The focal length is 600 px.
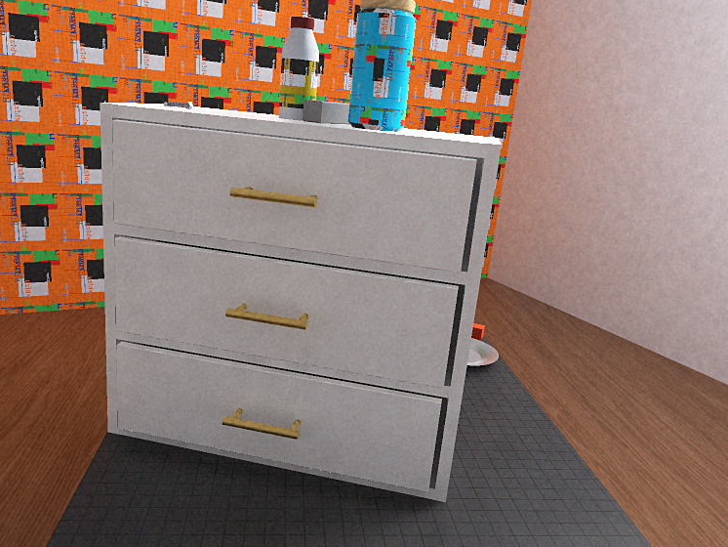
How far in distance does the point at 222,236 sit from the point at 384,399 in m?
0.285

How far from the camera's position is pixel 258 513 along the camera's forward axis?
73.3cm

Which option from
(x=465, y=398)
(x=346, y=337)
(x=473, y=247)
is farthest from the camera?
(x=465, y=398)

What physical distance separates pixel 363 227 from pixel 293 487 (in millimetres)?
356

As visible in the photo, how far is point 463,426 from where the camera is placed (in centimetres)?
98.4

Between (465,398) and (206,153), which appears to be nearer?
(206,153)

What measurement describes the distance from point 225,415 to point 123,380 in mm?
153

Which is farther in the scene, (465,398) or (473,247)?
(465,398)

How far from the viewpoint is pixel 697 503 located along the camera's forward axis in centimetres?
233.1

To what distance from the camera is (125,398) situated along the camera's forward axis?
0.832 m

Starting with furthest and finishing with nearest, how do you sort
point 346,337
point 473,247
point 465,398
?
point 465,398
point 346,337
point 473,247

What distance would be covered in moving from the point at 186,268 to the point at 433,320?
31.7cm

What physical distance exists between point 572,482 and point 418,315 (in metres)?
0.368

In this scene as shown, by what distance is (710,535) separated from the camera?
215.3cm

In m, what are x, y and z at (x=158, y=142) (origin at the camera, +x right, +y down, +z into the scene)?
(-0.248, -0.159, 0.727)

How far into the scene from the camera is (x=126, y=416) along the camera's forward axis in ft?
2.755

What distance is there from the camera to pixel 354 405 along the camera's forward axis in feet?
2.516

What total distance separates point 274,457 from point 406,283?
12.04 inches

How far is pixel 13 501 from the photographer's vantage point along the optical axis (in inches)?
77.19

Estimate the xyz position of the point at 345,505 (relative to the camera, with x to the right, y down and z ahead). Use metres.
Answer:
(-0.023, 0.293, 0.764)

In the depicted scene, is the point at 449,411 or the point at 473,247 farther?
the point at 449,411

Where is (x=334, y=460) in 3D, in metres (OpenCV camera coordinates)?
(-0.039, 0.246, 0.793)

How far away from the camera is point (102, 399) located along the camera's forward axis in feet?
8.648
